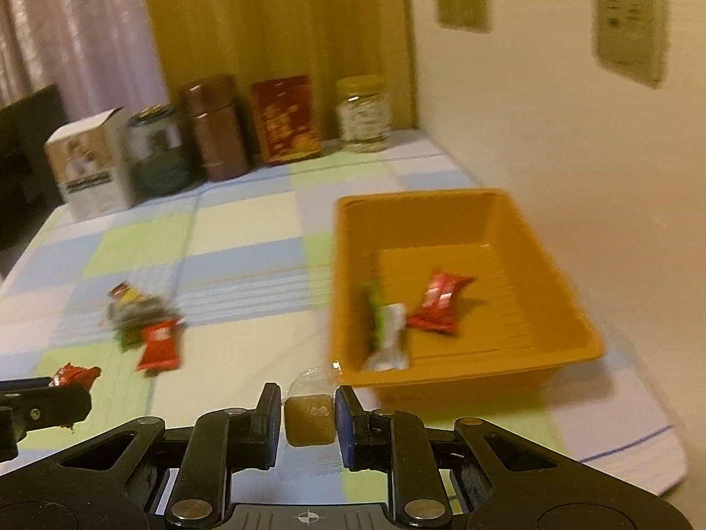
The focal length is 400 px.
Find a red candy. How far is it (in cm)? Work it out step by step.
Position in the image: (436, 313)
Edges: (430, 330), (449, 273)
Size in the image = sqrt((449 - 430)**2 + (330 - 273)**2) = 60 px
Real size ~ 5.8 cm
Depth = focal length * real size / size in the image = 400 * 5.8 / 60 = 38.7 cm
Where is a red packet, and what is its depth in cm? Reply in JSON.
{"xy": [159, 354], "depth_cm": 39.2}
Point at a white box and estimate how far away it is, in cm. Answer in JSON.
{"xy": [85, 156], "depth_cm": 63.0}
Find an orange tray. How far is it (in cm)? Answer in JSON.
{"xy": [522, 324], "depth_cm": 35.9}
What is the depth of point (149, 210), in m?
0.697
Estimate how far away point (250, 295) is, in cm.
46.4
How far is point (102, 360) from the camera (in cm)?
41.8
